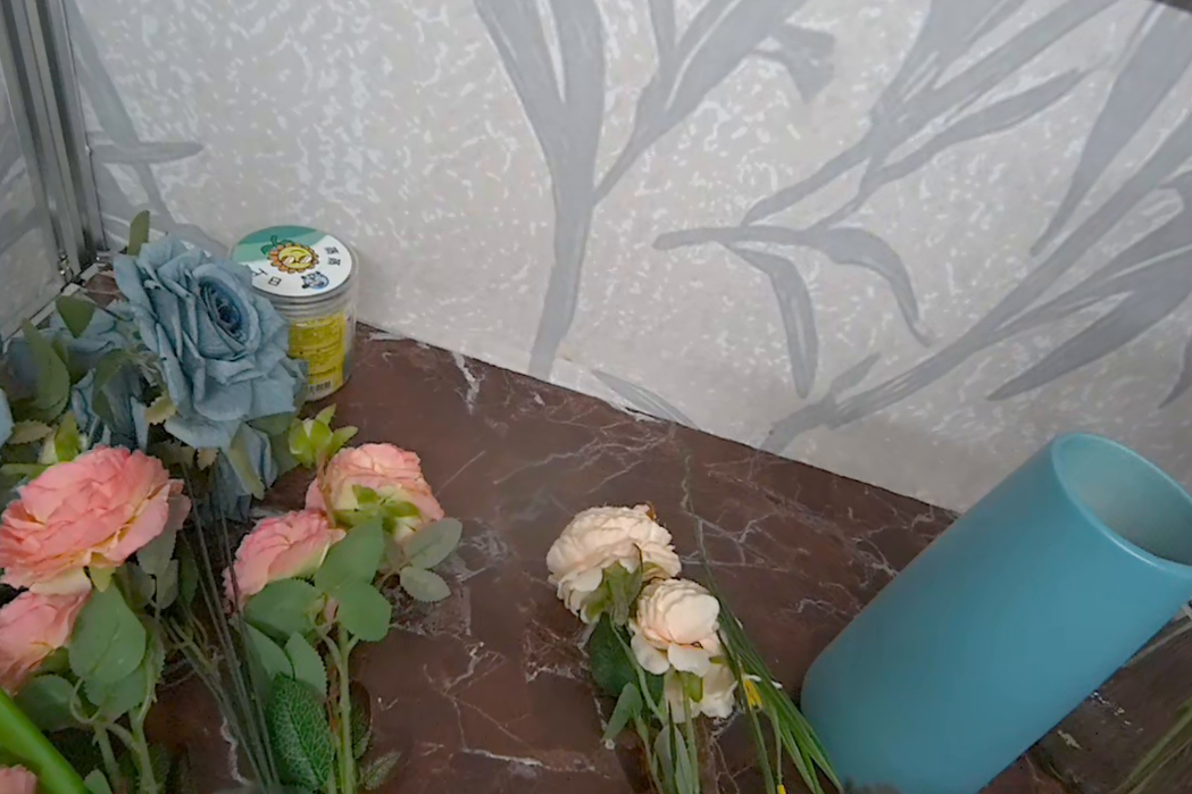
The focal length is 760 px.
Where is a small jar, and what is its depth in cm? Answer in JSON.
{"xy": [296, 260], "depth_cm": 50.9}
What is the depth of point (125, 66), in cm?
54.5
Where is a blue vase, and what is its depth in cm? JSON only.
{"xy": [1030, 601], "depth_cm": 32.3}
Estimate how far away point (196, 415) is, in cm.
40.2
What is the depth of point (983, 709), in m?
0.354
